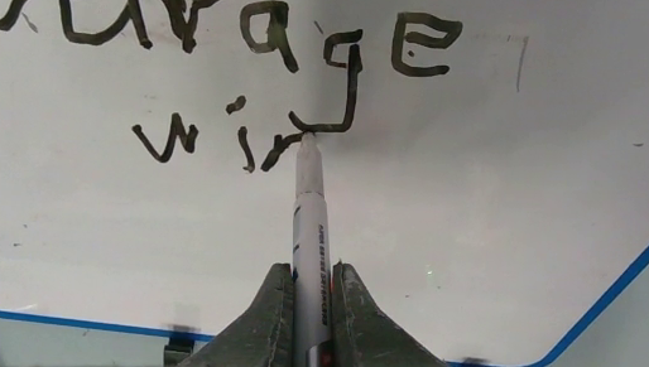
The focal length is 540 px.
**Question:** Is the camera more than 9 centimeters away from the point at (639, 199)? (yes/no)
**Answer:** yes

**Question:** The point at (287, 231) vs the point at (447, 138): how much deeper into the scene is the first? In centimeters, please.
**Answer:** 3.8

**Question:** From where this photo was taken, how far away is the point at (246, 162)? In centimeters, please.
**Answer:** 19.0

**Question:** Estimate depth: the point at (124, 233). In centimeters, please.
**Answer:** 21.9

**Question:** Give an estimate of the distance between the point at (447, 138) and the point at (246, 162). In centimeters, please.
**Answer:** 6.8

